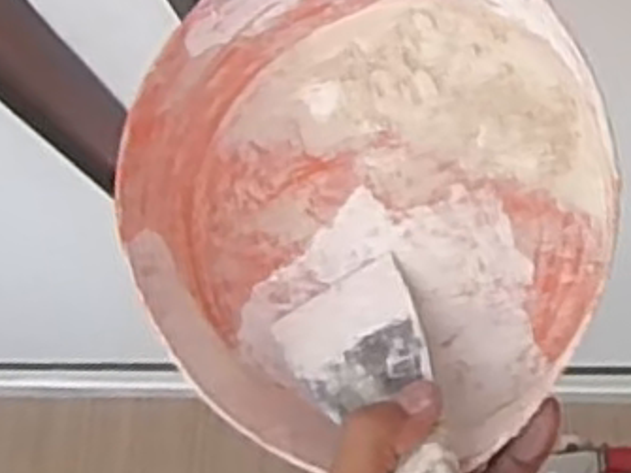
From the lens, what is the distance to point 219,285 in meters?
0.504

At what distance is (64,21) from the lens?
2.627 ft

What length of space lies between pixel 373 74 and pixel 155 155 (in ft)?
0.336

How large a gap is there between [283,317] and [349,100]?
0.101 m

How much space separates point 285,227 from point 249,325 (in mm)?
46

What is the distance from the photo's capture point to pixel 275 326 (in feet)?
1.605

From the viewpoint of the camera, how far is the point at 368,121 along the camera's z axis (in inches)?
19.52

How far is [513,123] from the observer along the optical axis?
470 millimetres

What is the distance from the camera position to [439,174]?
48.6 cm

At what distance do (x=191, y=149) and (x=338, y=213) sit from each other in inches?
2.84

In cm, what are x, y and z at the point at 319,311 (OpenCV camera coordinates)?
(0.2, 3.2, 48.7)

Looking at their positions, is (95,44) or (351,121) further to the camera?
(95,44)

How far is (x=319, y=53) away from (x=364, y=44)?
22mm

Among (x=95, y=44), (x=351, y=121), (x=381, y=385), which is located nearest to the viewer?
(x=381, y=385)

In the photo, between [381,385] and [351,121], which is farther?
[351,121]

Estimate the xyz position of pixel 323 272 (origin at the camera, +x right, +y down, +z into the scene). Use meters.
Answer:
(0.004, 0.016, 0.494)

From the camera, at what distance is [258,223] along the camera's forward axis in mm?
504

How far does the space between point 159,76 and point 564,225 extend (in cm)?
18.1

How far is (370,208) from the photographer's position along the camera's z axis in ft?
1.619

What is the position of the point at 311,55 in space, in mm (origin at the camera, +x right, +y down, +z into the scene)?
(-2, -83, 503)

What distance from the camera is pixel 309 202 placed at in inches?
19.70

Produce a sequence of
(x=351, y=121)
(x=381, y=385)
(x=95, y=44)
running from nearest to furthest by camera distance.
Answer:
(x=381, y=385) < (x=351, y=121) < (x=95, y=44)
